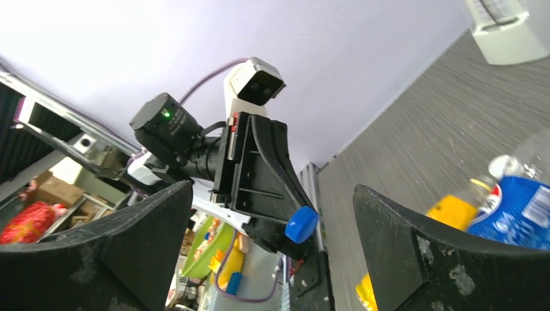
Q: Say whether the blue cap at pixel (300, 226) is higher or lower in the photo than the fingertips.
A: Lower.
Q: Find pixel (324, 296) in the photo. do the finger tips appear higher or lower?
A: Higher.
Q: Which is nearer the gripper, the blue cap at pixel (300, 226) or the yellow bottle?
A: The blue cap.
